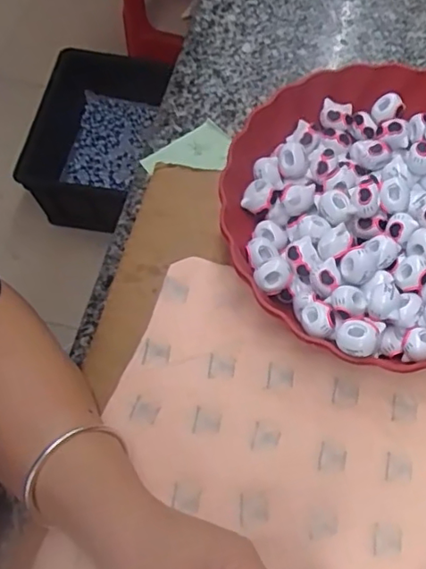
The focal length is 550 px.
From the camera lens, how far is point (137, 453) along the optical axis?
364mm

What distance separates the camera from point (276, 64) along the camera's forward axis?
50.2 cm

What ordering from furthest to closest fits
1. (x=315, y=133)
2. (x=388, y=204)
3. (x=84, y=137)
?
(x=84, y=137), (x=315, y=133), (x=388, y=204)

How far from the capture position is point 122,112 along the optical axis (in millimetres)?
1330

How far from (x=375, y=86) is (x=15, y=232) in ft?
3.718

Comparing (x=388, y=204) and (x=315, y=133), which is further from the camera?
(x=315, y=133)

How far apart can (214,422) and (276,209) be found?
0.516 feet

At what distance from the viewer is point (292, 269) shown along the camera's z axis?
370mm

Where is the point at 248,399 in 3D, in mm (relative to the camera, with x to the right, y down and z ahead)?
(26, 79, 369)

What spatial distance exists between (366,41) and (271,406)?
1.149ft

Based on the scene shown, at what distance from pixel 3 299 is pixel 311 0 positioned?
15.52 inches

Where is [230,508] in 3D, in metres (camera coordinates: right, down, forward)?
(0.013, 0.143, 0.342)

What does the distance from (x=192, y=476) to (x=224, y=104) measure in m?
0.308

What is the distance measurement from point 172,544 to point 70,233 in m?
1.197

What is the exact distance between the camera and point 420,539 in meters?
0.320

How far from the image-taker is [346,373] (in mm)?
369

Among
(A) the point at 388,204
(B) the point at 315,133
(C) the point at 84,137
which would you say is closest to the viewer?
(A) the point at 388,204

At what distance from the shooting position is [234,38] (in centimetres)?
51.3

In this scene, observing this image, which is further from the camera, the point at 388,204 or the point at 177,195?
the point at 177,195

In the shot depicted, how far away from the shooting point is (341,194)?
1.242 feet

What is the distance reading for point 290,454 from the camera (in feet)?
1.155

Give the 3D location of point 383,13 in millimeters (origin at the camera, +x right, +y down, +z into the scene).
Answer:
(164, -254, 518)
